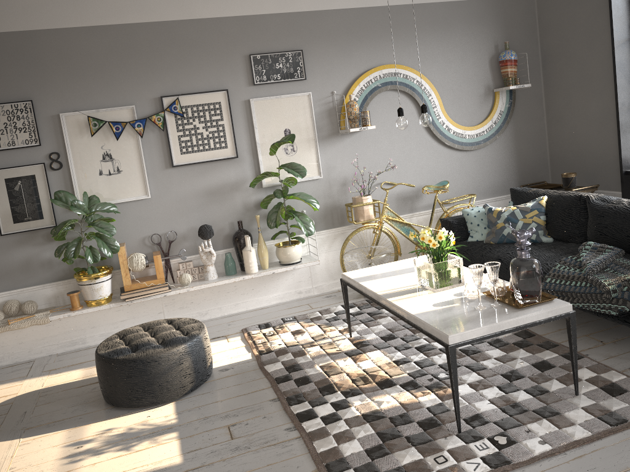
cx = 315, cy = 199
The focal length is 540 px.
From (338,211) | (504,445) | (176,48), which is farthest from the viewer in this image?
(338,211)

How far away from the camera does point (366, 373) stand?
3.35 metres

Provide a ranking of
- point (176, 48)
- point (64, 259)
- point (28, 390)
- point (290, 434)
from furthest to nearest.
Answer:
point (176, 48) → point (64, 259) → point (28, 390) → point (290, 434)

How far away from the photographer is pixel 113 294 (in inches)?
183

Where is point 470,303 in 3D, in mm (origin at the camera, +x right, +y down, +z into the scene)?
(832, 563, 2916)

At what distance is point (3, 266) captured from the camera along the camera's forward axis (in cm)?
438

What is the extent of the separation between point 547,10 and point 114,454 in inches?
215

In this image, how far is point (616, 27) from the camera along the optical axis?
15.8 feet

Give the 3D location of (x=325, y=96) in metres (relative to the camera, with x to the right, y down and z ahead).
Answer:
(0.10, -0.95, 5.09)

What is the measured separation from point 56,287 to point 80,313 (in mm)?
400

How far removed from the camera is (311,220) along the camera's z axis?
4820mm

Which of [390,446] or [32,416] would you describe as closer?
[390,446]

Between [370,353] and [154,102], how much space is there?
8.96 feet

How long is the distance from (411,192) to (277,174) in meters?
1.44

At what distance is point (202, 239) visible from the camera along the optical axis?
4.84 m

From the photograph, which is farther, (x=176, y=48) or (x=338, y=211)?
(x=338, y=211)

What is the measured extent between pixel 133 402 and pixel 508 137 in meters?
4.39

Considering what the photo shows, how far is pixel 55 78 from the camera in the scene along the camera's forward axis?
4.39m

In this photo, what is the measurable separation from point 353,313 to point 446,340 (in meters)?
1.95

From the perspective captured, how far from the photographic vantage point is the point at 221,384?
3522mm

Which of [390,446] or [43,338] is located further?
[43,338]

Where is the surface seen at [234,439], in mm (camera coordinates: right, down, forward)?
(-424, 1260, 2851)

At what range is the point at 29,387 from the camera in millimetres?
3895
